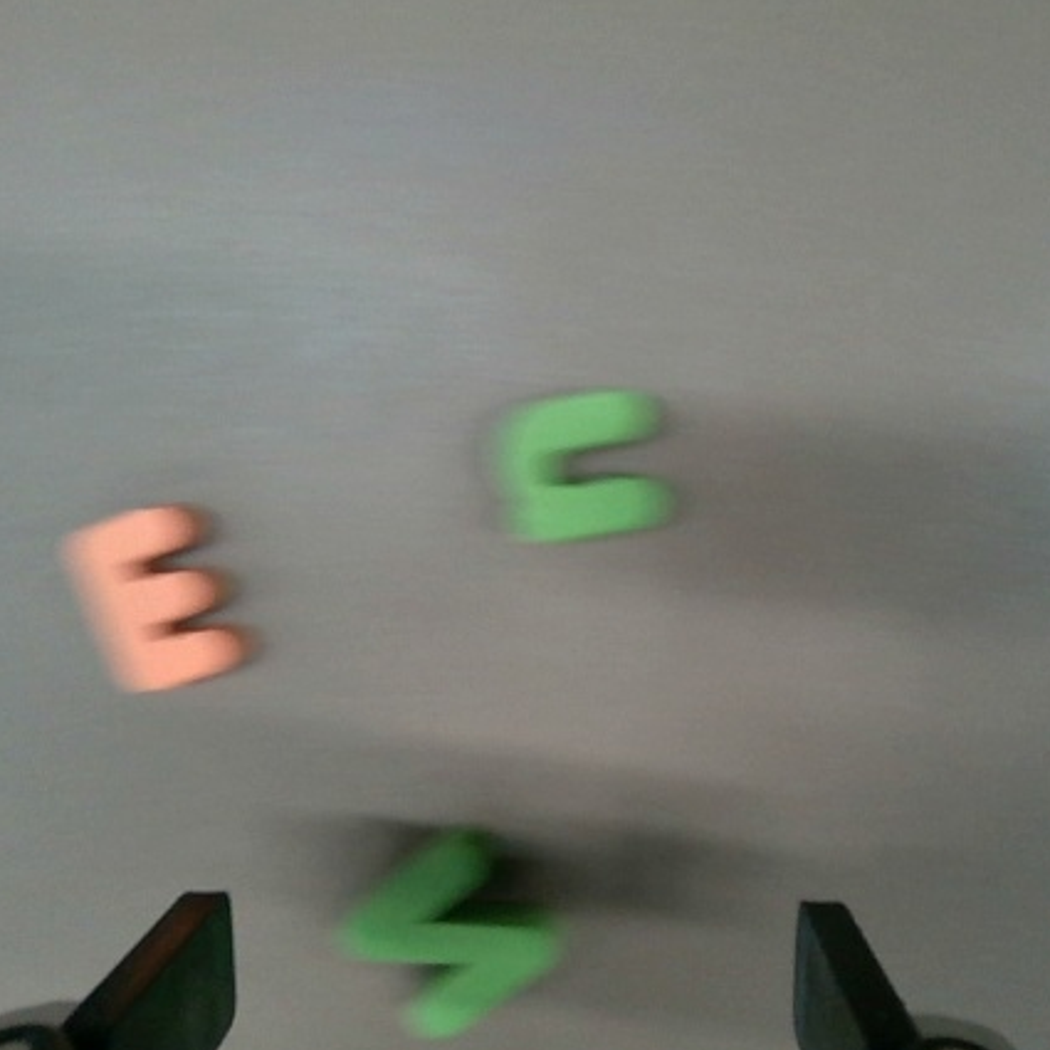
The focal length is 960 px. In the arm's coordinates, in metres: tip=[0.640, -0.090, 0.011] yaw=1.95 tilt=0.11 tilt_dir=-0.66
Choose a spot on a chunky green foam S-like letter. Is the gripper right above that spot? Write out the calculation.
Chunky green foam S-like letter: pixel (445, 935)
Where the gripper would land: (524, 919)
Error right in the image: about -0.014 m
Error up in the image: about -0.003 m
Image right, in the arm's axes = (cos(yaw), sin(yaw)) = (cos(1.95), sin(1.95)) = (-0.370, 0.929)
Image up, in the arm's axes = (-sin(yaw), cos(yaw)) = (-0.929, -0.370)
Move = error right * image right + error up * image up = -0.014 * (-0.370, 0.929) + (-0.003) * (-0.929, -0.370) = (0.008, -0.012) m
New position = tip + move = (0.640, -0.090) + (0.008, -0.012) = (0.648, -0.102) m
Length of the move = sqrt(0.008^2 + (-0.012)^2) = 0.014 m
Lined up (within 0.02 m)? 0.014 < 0.02, so yes
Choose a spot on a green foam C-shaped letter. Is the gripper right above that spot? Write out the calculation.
Green foam C-shaped letter: pixel (581, 507)
Where the gripper would land: (524, 919)
Error right in the image: about 0.013 m
Error up in the image: about 0.075 m
Image right, in the arm's axes = (cos(yaw), sin(yaw)) = (cos(1.95), sin(1.95)) = (-0.370, 0.929)
Image up, in the arm's axes = (-sin(yaw), cos(yaw)) = (-0.929, -0.370)
Move = error right * image right + error up * image up = 0.013 * (-0.370, 0.929) + 0.075 * (-0.929, -0.370) = (-0.074, -0.016) m
New position = tip + move = (0.640, -0.090) + (-0.074, -0.016) = (0.566, -0.106) m
Length of the move = sqrt((-0.074)^2 + (-0.016)^2) = 0.076 m
Lined up (within 0.02 m)? 0.076 >= 0.02, so no
